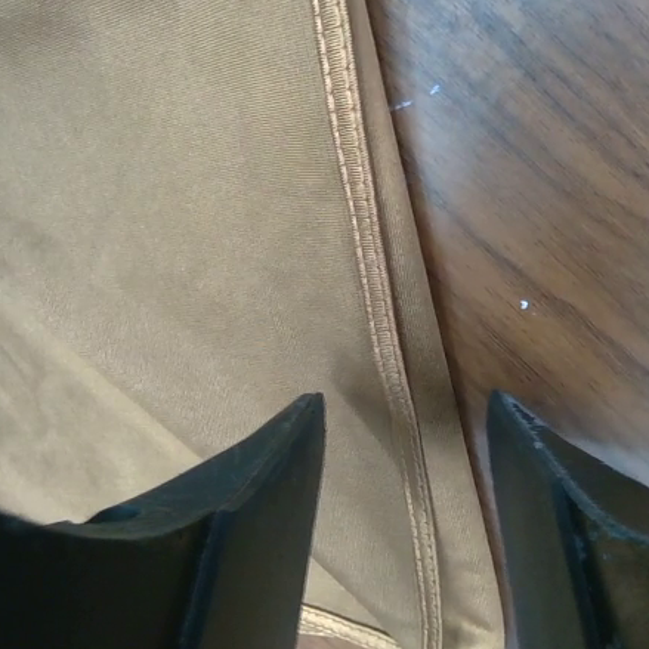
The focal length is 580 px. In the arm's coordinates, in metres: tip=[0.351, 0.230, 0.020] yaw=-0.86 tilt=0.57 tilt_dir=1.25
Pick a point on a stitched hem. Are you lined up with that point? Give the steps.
Stitched hem: at (333, 31)
Where the gripper would land: (413, 391)
Gap right in the image ≈ -0.018 m
Gap up in the image ≈ 0.087 m
Image right, in the arm's axes = (cos(yaw), sin(yaw)) = (cos(-0.86), sin(-0.86)) = (0.652, -0.758)
Image up, in the arm's axes = (-sin(yaw), cos(yaw)) = (0.758, 0.652)
Move = gap right * image right + gap up * image up = -0.018 * (0.652, -0.758) + 0.087 * (0.758, 0.652) = (0.054, 0.070) m
New position = tip + move = (0.351, 0.230) + (0.054, 0.070) = (0.405, 0.300) m
Length of the move = sqrt(0.054^2 + 0.070^2) = 0.088 m
Lined up (within 0.02 m)? 0.088 >= 0.02, so no
